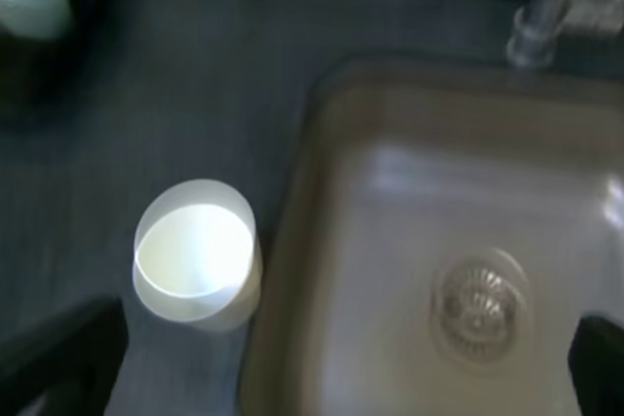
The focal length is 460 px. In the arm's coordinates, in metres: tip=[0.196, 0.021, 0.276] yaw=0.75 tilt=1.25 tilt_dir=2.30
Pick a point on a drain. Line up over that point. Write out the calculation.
Drain: at (477, 304)
Going straight down, the gripper lands: below the image
Gap right in the image ≈ 0.098 m
Gap up in the image ≈ 0.114 m
Image right, in the arm's axes = (cos(yaw), sin(yaw)) = (cos(0.75), sin(0.75)) = (0.732, 0.682)
Image up, in the arm's axes = (-sin(yaw), cos(yaw)) = (-0.682, 0.732)
Move = gap right · image right + gap up · image up = 0.098 · (0.732, 0.682) + 0.114 · (-0.682, 0.732) = (-0.006, 0.150) m
New position = tip + move = (0.196, 0.021) + (-0.006, 0.150) = (0.190, 0.171) m
Distance to move = √((-0.006)² + 0.150²) = 0.150 m
Lined up before the move (within 0.02 m)? 0.150 ≥ 0.02, so no
